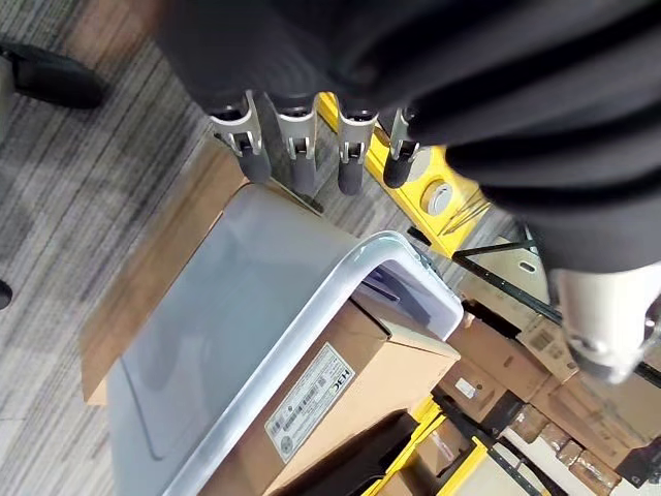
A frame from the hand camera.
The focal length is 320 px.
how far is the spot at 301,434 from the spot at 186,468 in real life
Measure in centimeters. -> 14.0
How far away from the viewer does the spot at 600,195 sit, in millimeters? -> 63
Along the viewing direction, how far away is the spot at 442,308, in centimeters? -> 59.1
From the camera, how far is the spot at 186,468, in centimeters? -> 35.2
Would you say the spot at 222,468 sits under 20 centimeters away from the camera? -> nope
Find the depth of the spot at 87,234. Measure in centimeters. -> 56.5
